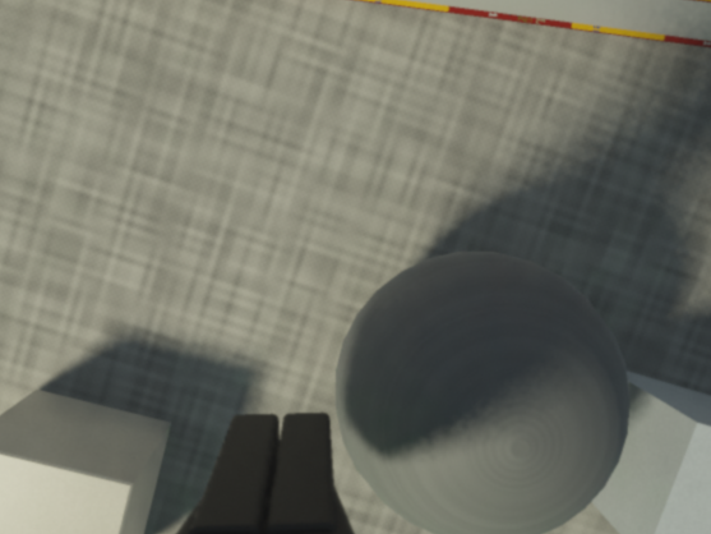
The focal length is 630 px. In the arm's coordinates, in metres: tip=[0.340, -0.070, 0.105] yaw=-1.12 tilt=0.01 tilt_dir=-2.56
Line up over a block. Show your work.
Block: pixel (49, 509)
Where the gripper would land: (294, 366)
Error right in the picture ≈ -0.056 m
Error up in the picture ≈ -0.021 m
Picture right, in the arm's axes = (cos(yaw), sin(yaw)) = (cos(-1.12), sin(-1.12)) = (0.436, -0.900)
Picture up, in the arm's axes = (-sin(yaw), cos(yaw)) = (0.900, 0.436)
Move = error right × picture right + error up × picture up = -0.056 × (0.436, -0.900) + (-0.021) × (0.900, 0.436) = (-0.043, 0.041) m
Goal = tip + move = (0.340, -0.070) + (-0.043, 0.041) = (0.297, -0.029) m
Length of the move = √((-0.043)² + 0.041²) = 0.059 m
Already lined up (within 0.02 m)? 0.059 ≥ 0.02, so no
